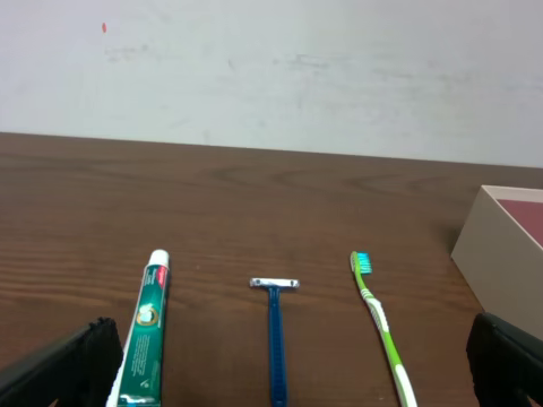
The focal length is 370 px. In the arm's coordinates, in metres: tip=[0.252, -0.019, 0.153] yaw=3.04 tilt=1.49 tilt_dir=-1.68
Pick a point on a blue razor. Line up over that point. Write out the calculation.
Blue razor: at (274, 328)
Where the gripper would land: below the image
Error right in the image ≈ 0.011 m
Error up in the image ≈ 0.142 m
Image right, in the arm's axes = (cos(yaw), sin(yaw)) = (cos(3.04), sin(3.04)) = (-0.995, 0.101)
Image up, in the arm's axes = (-sin(yaw), cos(yaw)) = (-0.101, -0.995)
Move = error right * image right + error up * image up = 0.011 * (-0.995, 0.101) + 0.142 * (-0.101, -0.995) = (-0.025, -0.140) m
Target = tip + move = (0.252, -0.019) + (-0.025, -0.140) = (0.227, -0.159) m
Length of the move = sqrt((-0.025)^2 + (-0.140)^2) = 0.142 m
Already lined up (within 0.02 m)? 0.142 >= 0.02, so no
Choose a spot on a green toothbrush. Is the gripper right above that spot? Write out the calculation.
Green toothbrush: at (380, 322)
Where the gripper would land: below the image
Error right in the image ≈ 0.100 m
Error up in the image ≈ 0.152 m
Image right, in the arm's axes = (cos(yaw), sin(yaw)) = (cos(3.04), sin(3.04)) = (-0.995, 0.101)
Image up, in the arm's axes = (-sin(yaw), cos(yaw)) = (-0.101, -0.995)
Move = error right * image right + error up * image up = 0.100 * (-0.995, 0.101) + 0.152 * (-0.101, -0.995) = (-0.115, -0.141) m
Target = tip + move = (0.252, -0.019) + (-0.115, -0.141) = (0.137, -0.160) m
Length of the move = sqrt((-0.115)^2 + (-0.141)^2) = 0.182 m
Lined up (within 0.02 m)? 0.182 >= 0.02, so no
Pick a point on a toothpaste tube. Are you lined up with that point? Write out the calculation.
Toothpaste tube: at (145, 328)
Where the gripper would land: below the image
Error right in the image ≈ -0.087 m
Error up in the image ≈ 0.122 m
Image right, in the arm's axes = (cos(yaw), sin(yaw)) = (cos(3.04), sin(3.04)) = (-0.995, 0.101)
Image up, in the arm's axes = (-sin(yaw), cos(yaw)) = (-0.101, -0.995)
Move = error right * image right + error up * image up = -0.087 * (-0.995, 0.101) + 0.122 * (-0.101, -0.995) = (0.074, -0.130) m
Target = tip + move = (0.252, -0.019) + (0.074, -0.130) = (0.326, -0.149) m
Length of the move = sqrt(0.074^2 + (-0.130)^2) = 0.150 m
Lined up (within 0.02 m)? 0.150 >= 0.02, so no
